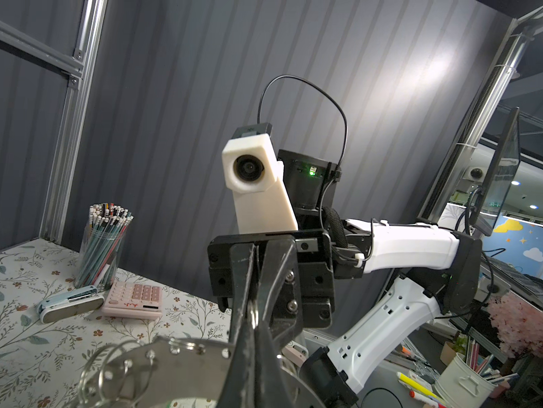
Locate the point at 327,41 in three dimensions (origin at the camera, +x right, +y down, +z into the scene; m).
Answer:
(0.140, -0.389, 0.601)

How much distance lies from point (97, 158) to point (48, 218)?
225 millimetres

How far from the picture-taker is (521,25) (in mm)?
607

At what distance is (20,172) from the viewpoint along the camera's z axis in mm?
513

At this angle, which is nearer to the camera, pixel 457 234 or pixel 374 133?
pixel 457 234

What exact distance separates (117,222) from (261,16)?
1.937 feet

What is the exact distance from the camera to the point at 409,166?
66.9 centimetres

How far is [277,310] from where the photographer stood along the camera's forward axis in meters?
0.16

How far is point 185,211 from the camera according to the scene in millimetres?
659

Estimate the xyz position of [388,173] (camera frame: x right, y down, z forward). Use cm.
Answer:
(32.5, -8.0, 67.0)

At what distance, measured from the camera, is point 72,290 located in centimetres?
49.0

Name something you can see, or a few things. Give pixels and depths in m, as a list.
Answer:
- calculator (135, 300): 0.510 m
- pencil cup (104, 243): 0.492 m
- monitor (498, 177): 0.527 m

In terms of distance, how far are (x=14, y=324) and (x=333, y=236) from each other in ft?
1.87

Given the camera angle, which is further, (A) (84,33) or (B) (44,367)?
(A) (84,33)

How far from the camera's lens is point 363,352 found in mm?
391

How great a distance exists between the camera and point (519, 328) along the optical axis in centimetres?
231.6

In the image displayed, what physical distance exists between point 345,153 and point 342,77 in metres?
0.18

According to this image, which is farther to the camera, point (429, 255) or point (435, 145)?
point (435, 145)
